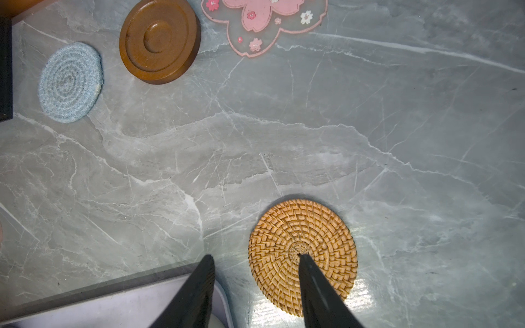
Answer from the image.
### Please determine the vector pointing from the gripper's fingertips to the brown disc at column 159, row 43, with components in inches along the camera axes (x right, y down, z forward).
(-5.0, -7.5, 5.6)

